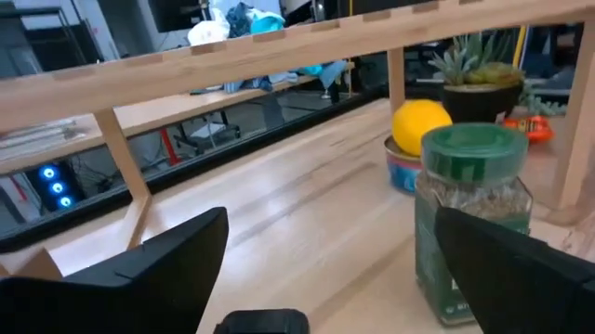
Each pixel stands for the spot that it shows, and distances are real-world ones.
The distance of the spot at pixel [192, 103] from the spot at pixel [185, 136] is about 1.702 meters.
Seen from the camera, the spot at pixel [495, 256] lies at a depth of 0.077 meters.
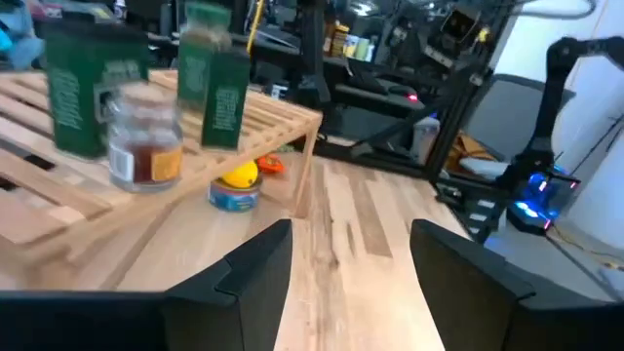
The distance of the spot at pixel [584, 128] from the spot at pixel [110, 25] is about 3.233 meters.
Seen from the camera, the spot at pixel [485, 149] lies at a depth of 1.348 meters.
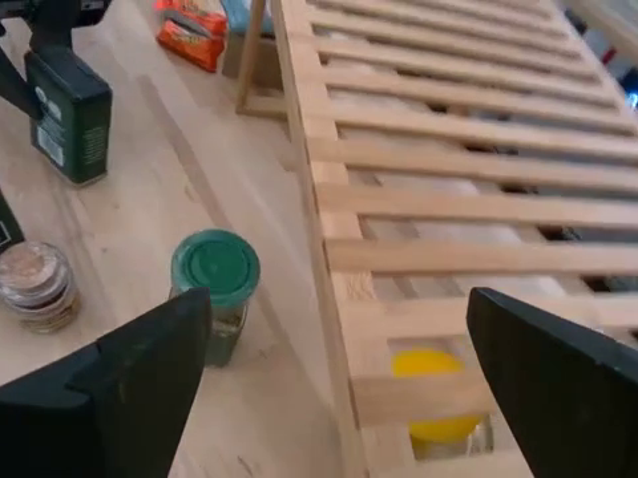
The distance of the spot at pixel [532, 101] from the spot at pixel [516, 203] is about 0.098 meters.
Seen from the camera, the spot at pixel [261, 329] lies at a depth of 0.319 meters.
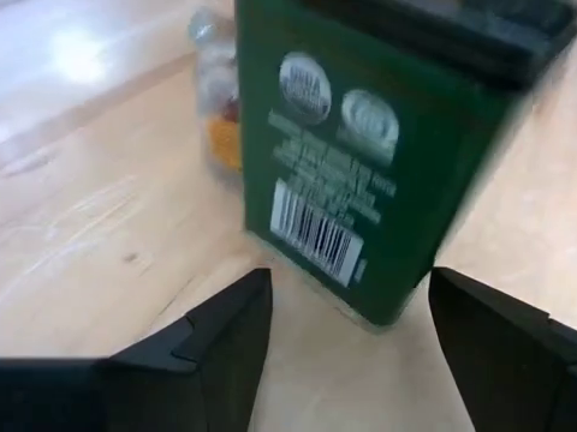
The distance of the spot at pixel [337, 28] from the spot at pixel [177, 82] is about 0.141 meters.
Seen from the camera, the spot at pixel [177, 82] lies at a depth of 0.184 meters.
